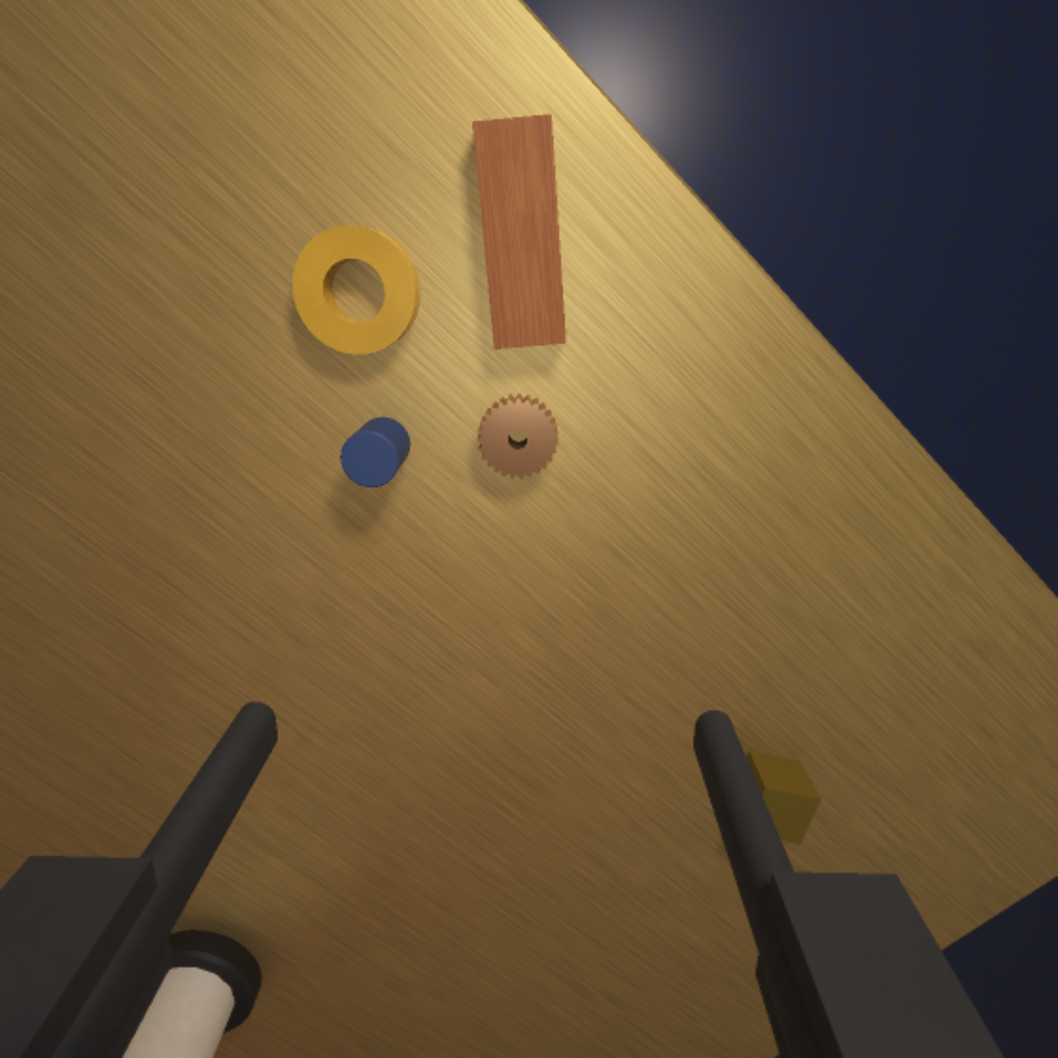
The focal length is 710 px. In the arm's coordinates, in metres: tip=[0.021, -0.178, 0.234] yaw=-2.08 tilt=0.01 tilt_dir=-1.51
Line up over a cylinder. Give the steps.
Cylinder: at (375, 452)
Where the gripper would land: (517, 435)
Gap right in the image ≈ -0.074 m
Gap up in the image ≈ -0.001 m
Image right, in the arm's axes = (cos(yaw), sin(yaw)) = (cos(-2.08), sin(-2.08)) = (-0.487, -0.873)
Image up, in the arm's axes = (-sin(yaw), cos(yaw)) = (0.873, -0.487)
Move = gap right · image right + gap up · image up = -0.074 · (-0.487, -0.873) + (-0.001) · (0.873, -0.487) = (0.035, 0.065) m
New position = tip + move = (0.021, -0.178) + (0.035, 0.065) = (0.056, -0.113) m
Length of the move = √(0.035² + 0.065²) = 0.074 m
Lined up before the move (within 0.02 m)? 0.074 ≥ 0.02, so no
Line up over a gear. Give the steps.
Gear: at (514, 450)
Where the gripper would land: (517, 435)
Gap right in the image ≈ -0.001 m
Gap up in the image ≈ -0.004 m
Image right, in the arm's axes = (cos(yaw), sin(yaw)) = (cos(-2.08), sin(-2.08)) = (-0.487, -0.873)
Image up, in the arm's axes = (-sin(yaw), cos(yaw)) = (0.873, -0.487)
Move = gap right · image right + gap up · image up = -0.001 · (-0.487, -0.873) + (-0.004) · (0.873, -0.487) = (-0.003, 0.003) m
New position = tip + move = (0.021, -0.178) + (-0.003, 0.003) = (0.018, -0.175) m
Length of the move = √((-0.003)² + 0.003²) = 0.004 m
Lined up before the move (within 0.02 m)? 0.004 < 0.02, so yes
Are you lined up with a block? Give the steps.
Block: at (520, 229)
Where the gripper would land: (517, 435)
Gap right in the image ≈ 0.001 m
Gap up in the image ≈ 0.108 m
Image right, in the arm's axes = (cos(yaw), sin(yaw)) = (cos(-2.08), sin(-2.08)) = (-0.487, -0.873)
Image up, in the arm's axes = (-sin(yaw), cos(yaw)) = (0.873, -0.487)
Move = gap right · image right + gap up · image up = 0.001 · (-0.487, -0.873) + 0.108 · (0.873, -0.487) = (0.094, -0.053) m
New position = tip + move = (0.021, -0.178) + (0.094, -0.053) = (0.115, -0.231) m
Length of the move = √(0.094² + (-0.053)²) = 0.108 m
Lined up (within 0.02 m)? 0.108 ≥ 0.02, so no
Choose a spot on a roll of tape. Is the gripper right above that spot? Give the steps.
Roll of tape: at (324, 303)
Where the gripper would land: (517, 435)
Gap right in the image ≈ -0.100 m
Gap up in the image ≈ 0.072 m
Image right, in the arm's axes = (cos(yaw), sin(yaw)) = (cos(-2.08), sin(-2.08)) = (-0.487, -0.873)
Image up, in the arm's axes = (-sin(yaw), cos(yaw)) = (0.873, -0.487)
Move = gap right · image right + gap up · image up = -0.100 · (-0.487, -0.873) + 0.072 · (0.873, -0.487) = (0.112, 0.052) m
New position = tip + move = (0.021, -0.178) + (0.112, 0.052) = (0.133, -0.126) m
Length of the move = √(0.112² + 0.052²) = 0.123 m
Lined up (within 0.02 m)? 0.123 ≥ 0.02, so no
